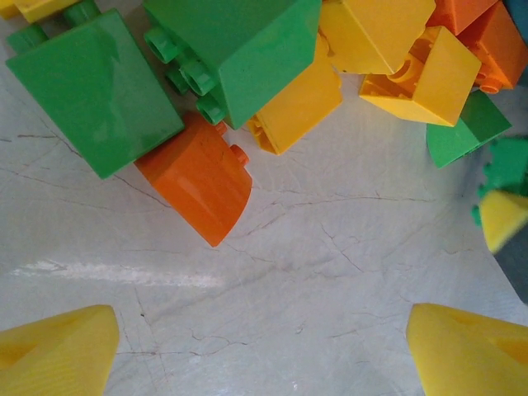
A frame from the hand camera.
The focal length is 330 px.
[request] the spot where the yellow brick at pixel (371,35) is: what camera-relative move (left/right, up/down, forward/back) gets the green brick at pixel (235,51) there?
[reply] 1.8 inches right / 0.9 inches up / 1.4 inches forward
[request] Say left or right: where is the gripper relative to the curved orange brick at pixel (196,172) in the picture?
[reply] right
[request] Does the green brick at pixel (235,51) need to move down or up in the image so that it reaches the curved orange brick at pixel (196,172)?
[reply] down
